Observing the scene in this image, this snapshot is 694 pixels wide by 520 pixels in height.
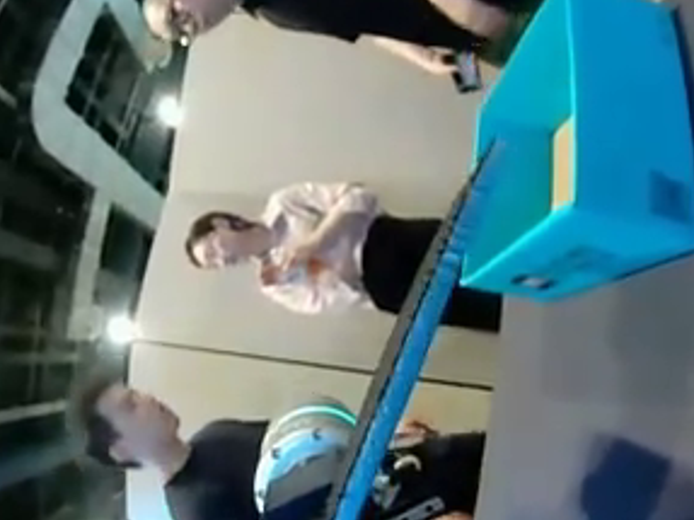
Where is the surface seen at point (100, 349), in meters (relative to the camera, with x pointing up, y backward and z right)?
(-0.955, -5.644, -3.030)

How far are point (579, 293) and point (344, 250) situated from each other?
3.808 ft

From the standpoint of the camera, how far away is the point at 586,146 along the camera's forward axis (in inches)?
15.66

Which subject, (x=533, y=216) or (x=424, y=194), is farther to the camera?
(x=424, y=194)

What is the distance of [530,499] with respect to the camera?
25.60 inches

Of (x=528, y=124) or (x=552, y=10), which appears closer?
(x=552, y=10)

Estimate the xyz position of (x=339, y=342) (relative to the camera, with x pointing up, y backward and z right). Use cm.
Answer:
(-31.3, -192.6, -2.8)

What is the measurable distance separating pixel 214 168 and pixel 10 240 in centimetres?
362.2

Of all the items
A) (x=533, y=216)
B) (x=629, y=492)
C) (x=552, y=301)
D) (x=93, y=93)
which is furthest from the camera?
(x=93, y=93)

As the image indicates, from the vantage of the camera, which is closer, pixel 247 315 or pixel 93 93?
pixel 247 315

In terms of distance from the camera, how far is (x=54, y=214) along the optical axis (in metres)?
4.836

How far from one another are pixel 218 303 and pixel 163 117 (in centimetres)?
481.2

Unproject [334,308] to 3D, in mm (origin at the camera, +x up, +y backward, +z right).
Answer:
(-175, -1844, -44)

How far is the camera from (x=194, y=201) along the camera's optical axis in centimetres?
202.1

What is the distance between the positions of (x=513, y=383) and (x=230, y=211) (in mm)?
1475

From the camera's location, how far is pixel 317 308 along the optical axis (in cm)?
185.3

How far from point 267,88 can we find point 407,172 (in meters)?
0.675

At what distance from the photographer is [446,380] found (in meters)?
1.910

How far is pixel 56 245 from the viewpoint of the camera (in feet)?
16.141

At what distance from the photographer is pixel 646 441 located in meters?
0.411

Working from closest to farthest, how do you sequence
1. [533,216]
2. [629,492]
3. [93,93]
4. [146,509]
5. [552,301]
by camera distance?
[629,492] → [552,301] → [533,216] → [146,509] → [93,93]

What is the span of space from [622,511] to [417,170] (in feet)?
5.554

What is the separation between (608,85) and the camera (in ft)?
1.368
